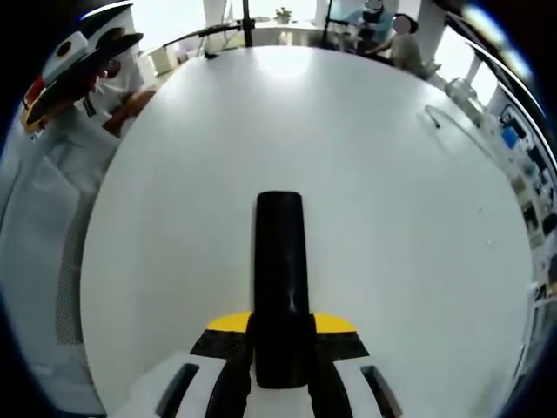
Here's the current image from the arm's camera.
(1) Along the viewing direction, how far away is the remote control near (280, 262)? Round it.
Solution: approximately 12 centimeters
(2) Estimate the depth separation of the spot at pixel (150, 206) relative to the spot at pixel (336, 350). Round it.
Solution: approximately 9 centimeters
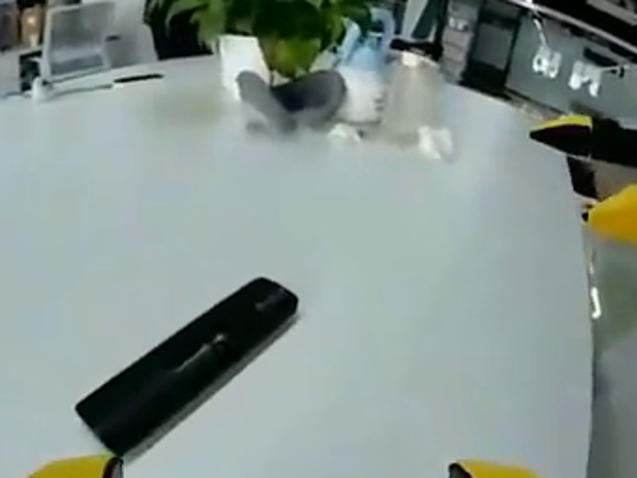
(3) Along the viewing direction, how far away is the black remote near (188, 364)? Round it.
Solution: approximately 20 centimeters
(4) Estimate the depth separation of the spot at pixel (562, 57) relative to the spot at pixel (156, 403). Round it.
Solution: approximately 393 centimeters
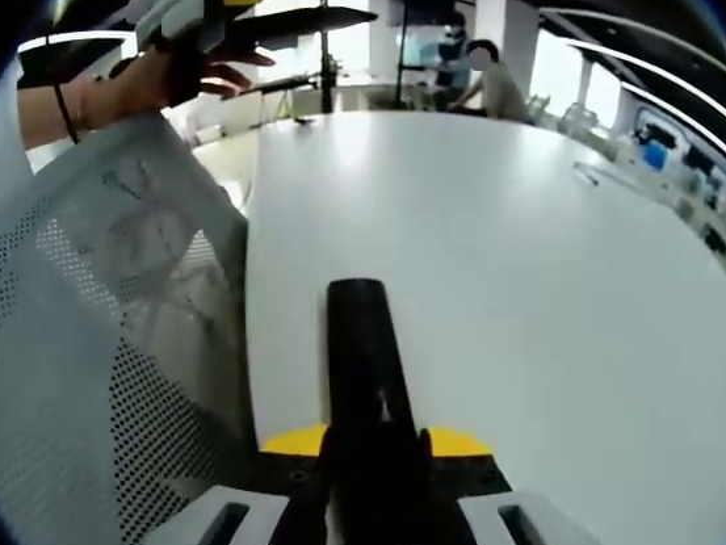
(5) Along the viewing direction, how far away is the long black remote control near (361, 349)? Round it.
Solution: approximately 13 centimeters
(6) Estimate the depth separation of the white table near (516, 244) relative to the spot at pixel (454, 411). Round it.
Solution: approximately 10 centimeters
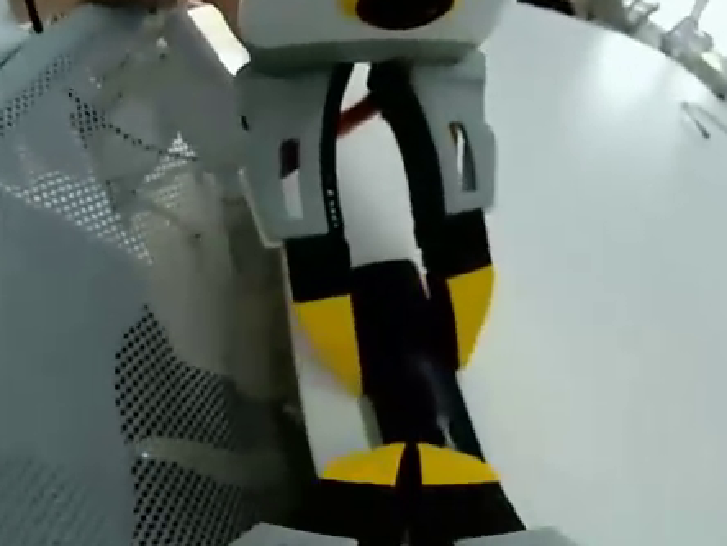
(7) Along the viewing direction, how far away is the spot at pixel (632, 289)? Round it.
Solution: approximately 17 centimeters
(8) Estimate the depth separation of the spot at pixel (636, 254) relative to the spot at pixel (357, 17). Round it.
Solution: approximately 12 centimeters
